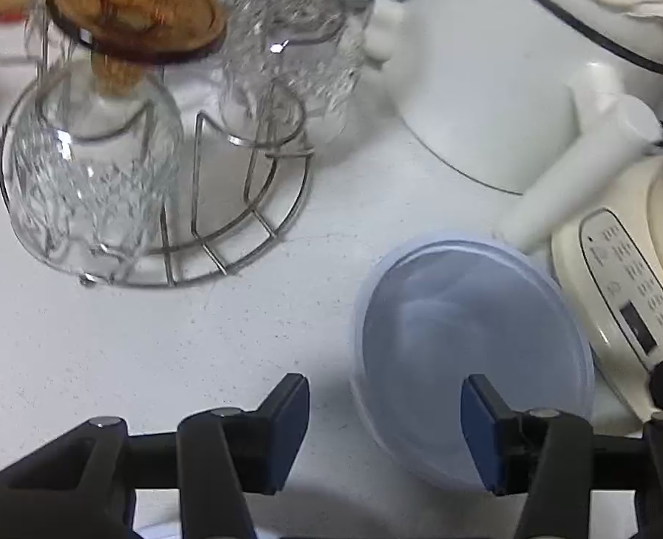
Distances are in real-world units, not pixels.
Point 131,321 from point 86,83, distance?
About 0.112 m
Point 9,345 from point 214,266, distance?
About 0.105 m
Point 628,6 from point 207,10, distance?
About 0.174 m
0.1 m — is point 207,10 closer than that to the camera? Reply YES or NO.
NO
